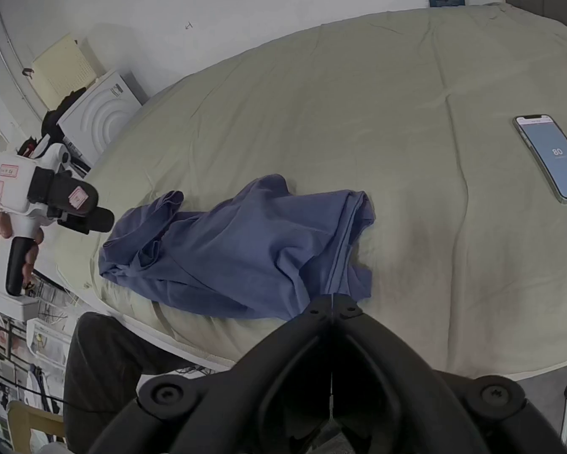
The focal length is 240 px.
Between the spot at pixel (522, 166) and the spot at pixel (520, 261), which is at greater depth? spot at pixel (522, 166)
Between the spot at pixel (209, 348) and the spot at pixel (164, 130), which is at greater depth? spot at pixel (164, 130)
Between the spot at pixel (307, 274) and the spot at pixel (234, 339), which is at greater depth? spot at pixel (234, 339)
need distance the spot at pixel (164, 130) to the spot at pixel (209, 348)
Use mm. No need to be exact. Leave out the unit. 666
